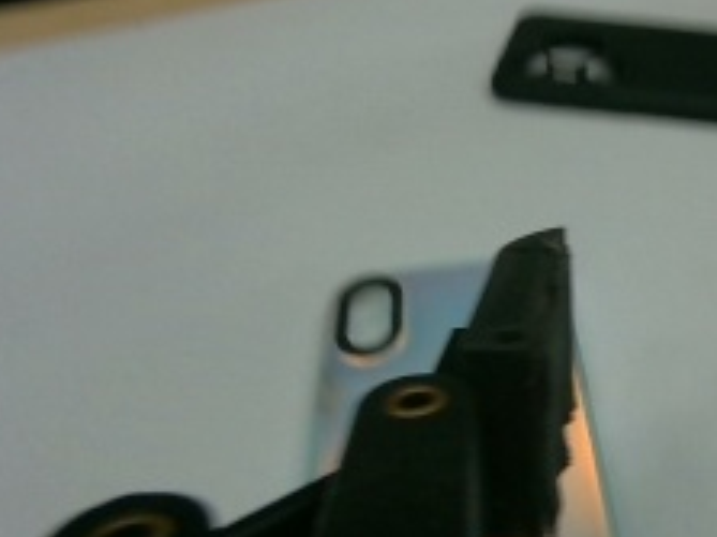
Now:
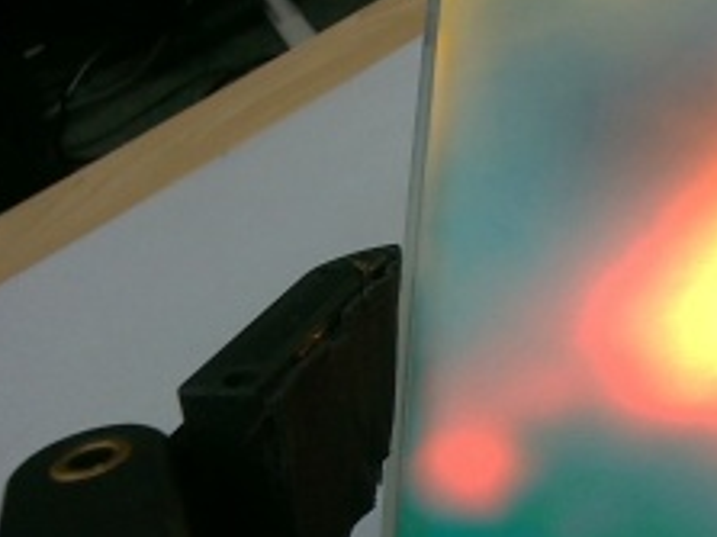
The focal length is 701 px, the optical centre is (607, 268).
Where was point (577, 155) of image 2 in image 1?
out of view
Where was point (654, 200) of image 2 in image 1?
out of view
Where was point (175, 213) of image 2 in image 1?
[64, 61]
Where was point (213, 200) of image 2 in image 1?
[115, 58]
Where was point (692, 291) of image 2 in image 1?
out of view
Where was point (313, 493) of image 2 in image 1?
on the gripper
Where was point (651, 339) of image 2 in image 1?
out of view
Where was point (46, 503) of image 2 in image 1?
on the gripper
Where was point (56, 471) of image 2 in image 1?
on the gripper
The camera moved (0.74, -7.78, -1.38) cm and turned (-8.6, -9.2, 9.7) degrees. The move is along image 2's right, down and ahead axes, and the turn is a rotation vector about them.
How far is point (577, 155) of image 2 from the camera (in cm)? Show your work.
In image 1: out of view, so can't triangulate
Depth ≈ 8.7 cm
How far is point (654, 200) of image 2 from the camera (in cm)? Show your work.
In image 1: out of view, so can't triangulate
Depth ≈ 8.5 cm
